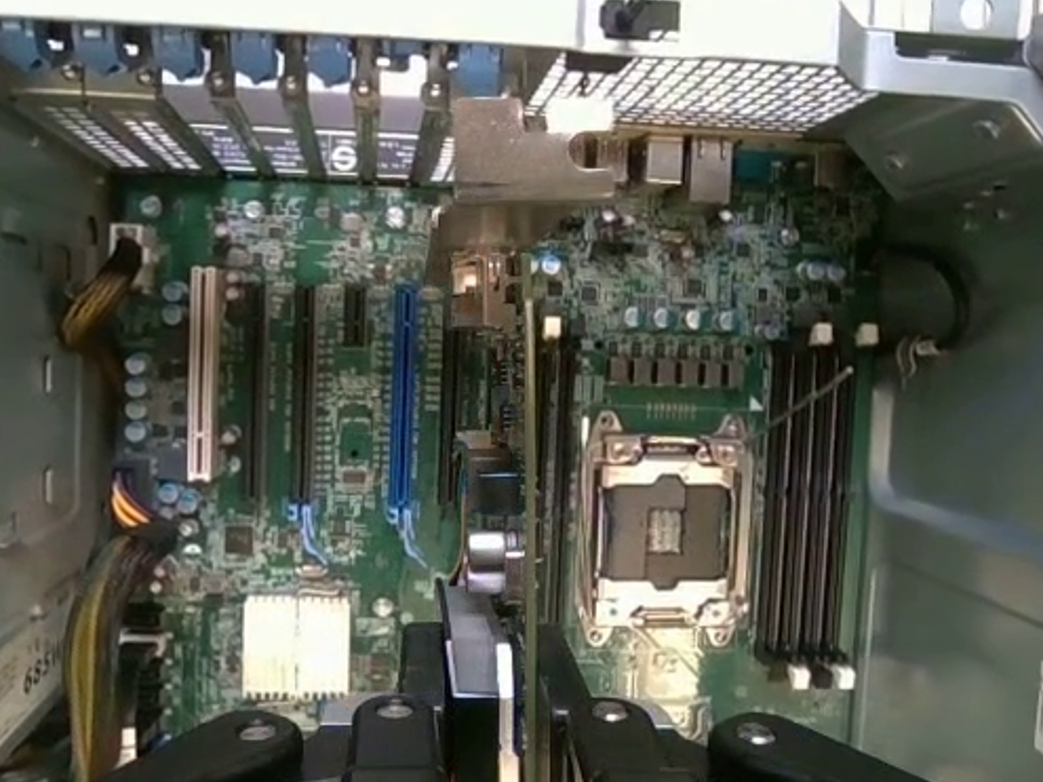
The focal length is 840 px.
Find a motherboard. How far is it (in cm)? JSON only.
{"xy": [323, 407], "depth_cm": 34.6}
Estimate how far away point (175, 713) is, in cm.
35.1
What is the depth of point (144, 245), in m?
0.322
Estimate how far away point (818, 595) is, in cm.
36.3
